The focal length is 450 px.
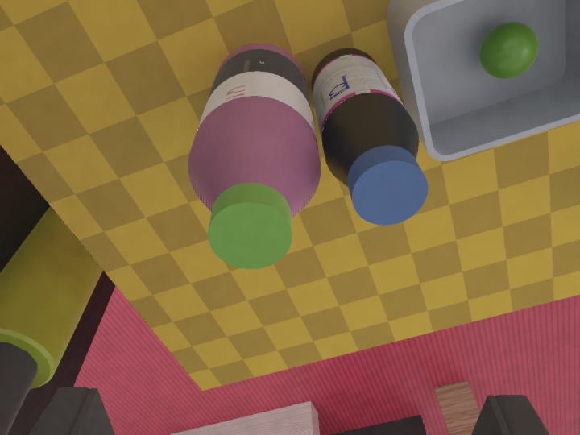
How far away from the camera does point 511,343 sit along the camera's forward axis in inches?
55.16

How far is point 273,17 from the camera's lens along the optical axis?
262mm

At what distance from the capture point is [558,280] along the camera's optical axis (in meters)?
0.39

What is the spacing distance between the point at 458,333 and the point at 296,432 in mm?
617

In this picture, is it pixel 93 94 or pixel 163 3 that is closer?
pixel 163 3

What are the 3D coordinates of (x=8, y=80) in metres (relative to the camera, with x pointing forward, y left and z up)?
(0.279, 0.176, 0.085)

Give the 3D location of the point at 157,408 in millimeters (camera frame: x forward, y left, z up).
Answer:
(1549, 459, -663)

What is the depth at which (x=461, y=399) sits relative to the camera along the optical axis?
1455mm

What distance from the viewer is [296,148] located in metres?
0.18

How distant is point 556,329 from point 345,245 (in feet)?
4.29

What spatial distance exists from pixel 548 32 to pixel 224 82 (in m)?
0.20

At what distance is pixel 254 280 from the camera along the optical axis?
381 mm

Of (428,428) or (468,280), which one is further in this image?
(428,428)

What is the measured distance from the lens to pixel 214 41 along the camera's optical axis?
0.881ft

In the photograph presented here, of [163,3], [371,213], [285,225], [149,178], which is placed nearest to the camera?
[285,225]

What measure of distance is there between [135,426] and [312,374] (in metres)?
0.69

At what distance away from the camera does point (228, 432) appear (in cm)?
155.6
